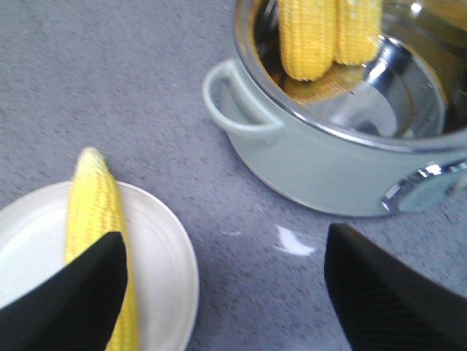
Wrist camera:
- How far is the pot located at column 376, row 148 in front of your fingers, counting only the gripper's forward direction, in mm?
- 118 millimetres
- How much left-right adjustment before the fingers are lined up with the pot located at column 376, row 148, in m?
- 0.099 metres to the right
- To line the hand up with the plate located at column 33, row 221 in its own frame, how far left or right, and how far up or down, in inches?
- 6.6 inches to the left and 3.7 inches down
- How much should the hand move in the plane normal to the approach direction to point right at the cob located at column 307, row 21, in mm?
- 74 millimetres to the right and 68 millimetres up
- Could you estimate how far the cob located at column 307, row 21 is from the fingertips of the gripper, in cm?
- 25.4 centimetres
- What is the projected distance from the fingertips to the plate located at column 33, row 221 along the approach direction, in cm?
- 18.0 centimetres
